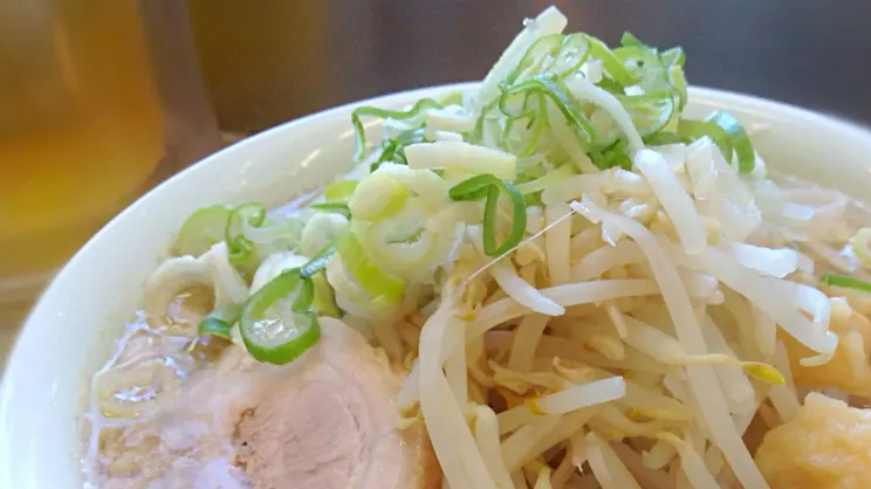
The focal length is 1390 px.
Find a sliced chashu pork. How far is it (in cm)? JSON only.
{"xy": [295, 454], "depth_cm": 27.4}
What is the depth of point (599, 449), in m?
0.267
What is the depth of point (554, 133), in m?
0.272
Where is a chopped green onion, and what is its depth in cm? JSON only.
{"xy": [280, 318], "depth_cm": 28.1}
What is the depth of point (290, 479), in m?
0.270
